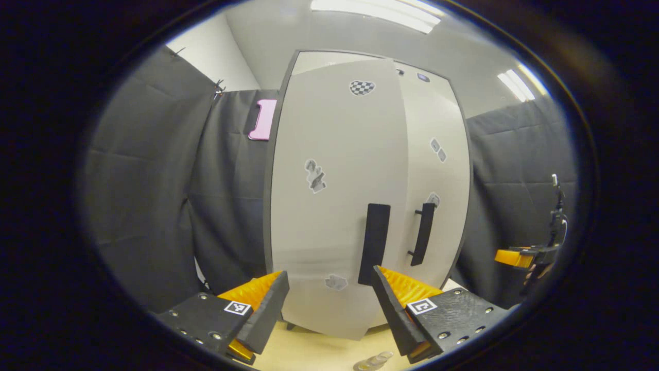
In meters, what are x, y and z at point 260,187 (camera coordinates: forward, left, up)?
(0.915, 0.405, 0.011)

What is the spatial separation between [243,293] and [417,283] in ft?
0.441

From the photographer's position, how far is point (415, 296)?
7.9 cm

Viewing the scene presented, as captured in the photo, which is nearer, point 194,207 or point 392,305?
point 392,305

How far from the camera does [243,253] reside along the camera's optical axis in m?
0.854

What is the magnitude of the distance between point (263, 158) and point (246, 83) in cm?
198.9

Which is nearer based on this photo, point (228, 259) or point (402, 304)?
point (402, 304)

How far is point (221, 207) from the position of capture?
839 millimetres

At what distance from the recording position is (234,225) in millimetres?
852

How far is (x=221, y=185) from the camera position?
849 millimetres

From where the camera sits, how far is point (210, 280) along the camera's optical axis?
2.509 feet

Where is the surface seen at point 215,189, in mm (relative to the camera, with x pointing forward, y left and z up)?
(836, 687, -7)

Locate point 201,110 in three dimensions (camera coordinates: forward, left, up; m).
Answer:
(0.755, 0.888, 0.623)

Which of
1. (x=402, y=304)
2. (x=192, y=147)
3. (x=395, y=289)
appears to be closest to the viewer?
(x=402, y=304)

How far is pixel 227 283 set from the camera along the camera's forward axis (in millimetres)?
804

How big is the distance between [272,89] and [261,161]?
0.658m

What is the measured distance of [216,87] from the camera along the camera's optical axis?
2.834 ft

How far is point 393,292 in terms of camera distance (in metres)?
0.091

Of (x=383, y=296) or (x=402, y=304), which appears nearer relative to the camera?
(x=402, y=304)

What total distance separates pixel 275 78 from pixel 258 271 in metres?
2.994

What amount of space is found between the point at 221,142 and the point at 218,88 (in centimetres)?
65.3

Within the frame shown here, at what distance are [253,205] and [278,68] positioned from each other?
2.452m

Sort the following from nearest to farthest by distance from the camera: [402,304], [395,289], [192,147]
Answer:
1. [402,304]
2. [395,289]
3. [192,147]
